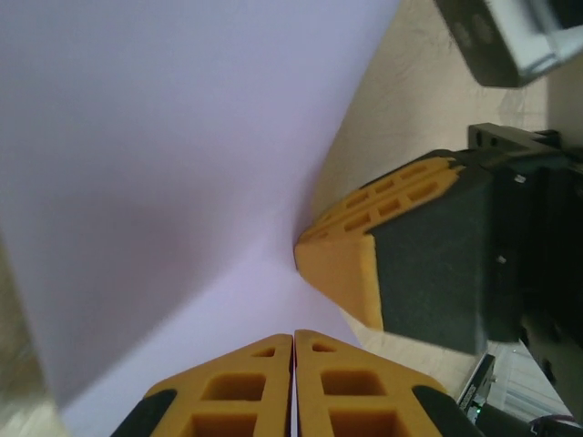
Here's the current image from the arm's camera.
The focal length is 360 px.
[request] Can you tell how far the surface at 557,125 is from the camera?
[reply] 0.126 meters
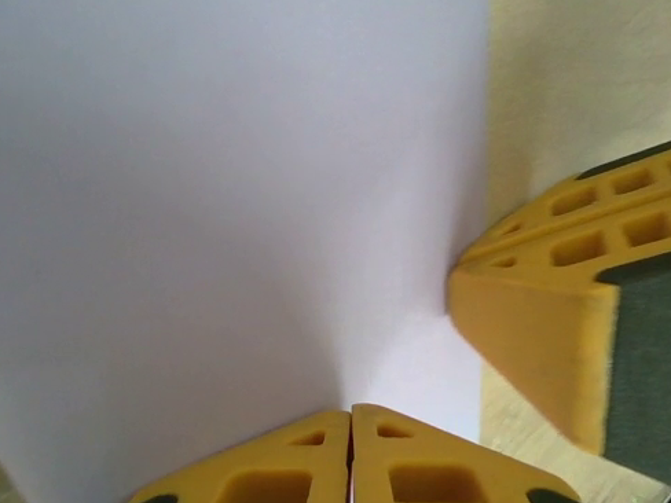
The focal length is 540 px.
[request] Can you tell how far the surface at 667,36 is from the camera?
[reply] 0.143 meters
